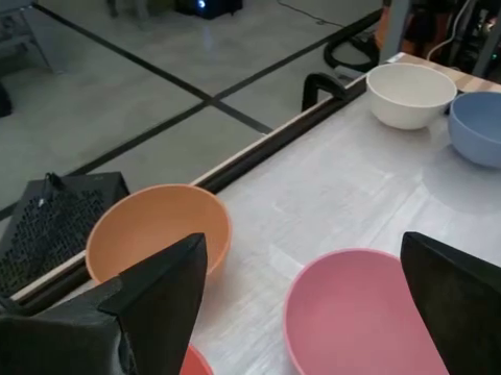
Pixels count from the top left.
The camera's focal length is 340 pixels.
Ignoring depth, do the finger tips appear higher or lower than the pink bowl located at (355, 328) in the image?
higher
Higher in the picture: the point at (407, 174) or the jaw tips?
the point at (407, 174)
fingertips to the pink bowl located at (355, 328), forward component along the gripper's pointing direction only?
17.3 cm
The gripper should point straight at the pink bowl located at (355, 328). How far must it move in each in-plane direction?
right by 7.2 cm / down by 19.2 cm
